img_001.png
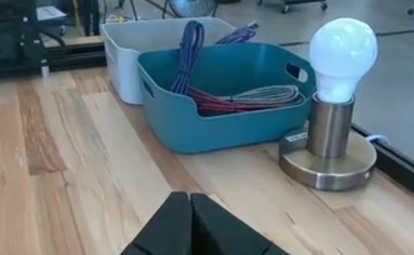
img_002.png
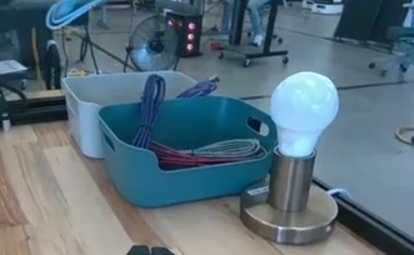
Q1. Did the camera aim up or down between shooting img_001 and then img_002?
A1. Up

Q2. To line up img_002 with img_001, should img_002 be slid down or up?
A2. Up

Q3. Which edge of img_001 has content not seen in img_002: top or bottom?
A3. Bottom

